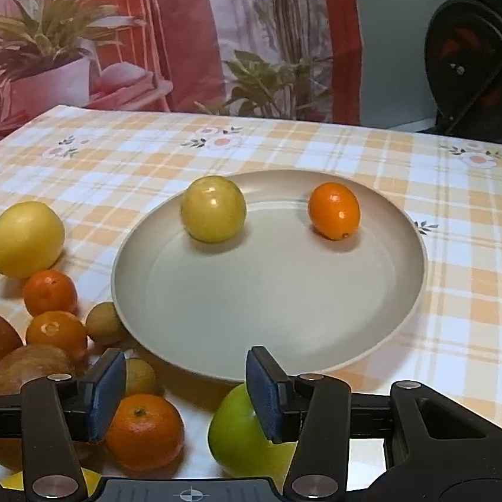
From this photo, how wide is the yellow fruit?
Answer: 46 millimetres
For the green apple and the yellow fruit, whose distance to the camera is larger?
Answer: The yellow fruit
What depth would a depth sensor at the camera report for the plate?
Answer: 275 millimetres
